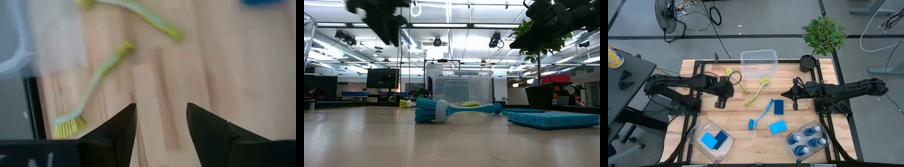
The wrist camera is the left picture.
how far is the hand from the yellow-green brush at column 90, row 90 at the finger tips
Roughly is fine.
=> That's about 24 cm.
